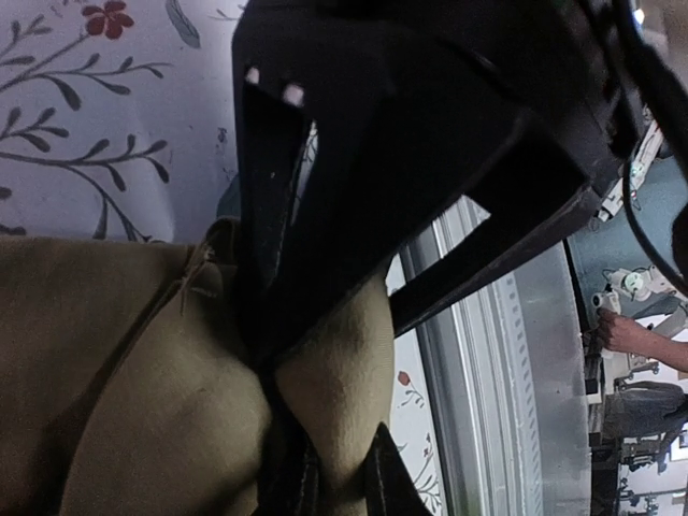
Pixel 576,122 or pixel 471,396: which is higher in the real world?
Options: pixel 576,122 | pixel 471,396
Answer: pixel 576,122
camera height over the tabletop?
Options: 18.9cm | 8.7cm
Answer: 8.7cm
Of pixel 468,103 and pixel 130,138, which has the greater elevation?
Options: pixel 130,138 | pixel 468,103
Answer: pixel 468,103
